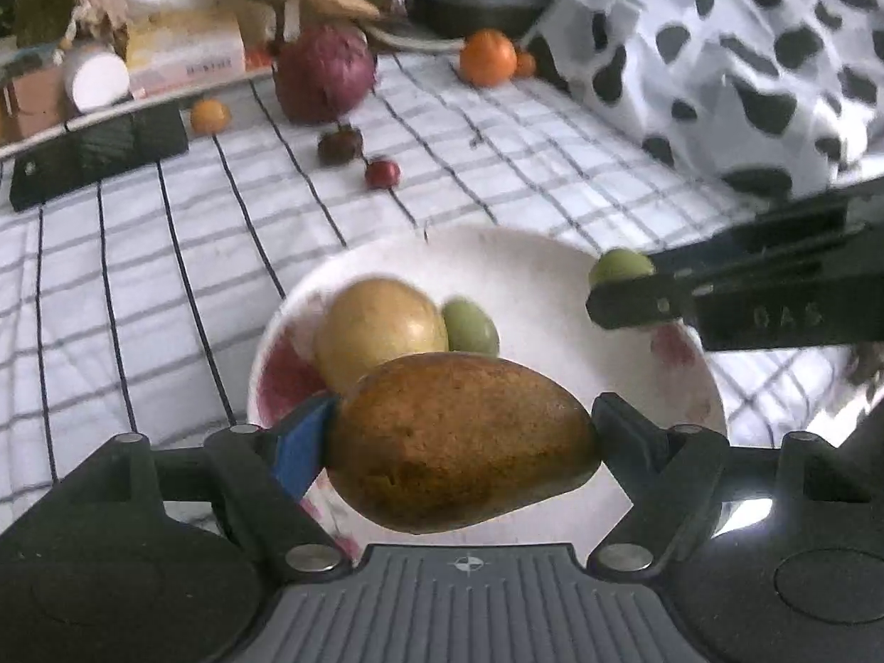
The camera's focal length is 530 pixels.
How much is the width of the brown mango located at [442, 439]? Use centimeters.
4.5 centimeters.

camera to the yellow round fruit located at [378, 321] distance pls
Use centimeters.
19.1 centimeters.

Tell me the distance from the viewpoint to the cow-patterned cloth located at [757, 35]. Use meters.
0.484 meters.

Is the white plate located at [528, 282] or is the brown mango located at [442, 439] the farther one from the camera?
The white plate.

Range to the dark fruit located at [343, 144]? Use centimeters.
33.9 centimeters.

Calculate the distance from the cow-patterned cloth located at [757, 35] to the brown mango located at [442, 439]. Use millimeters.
584 millimeters.

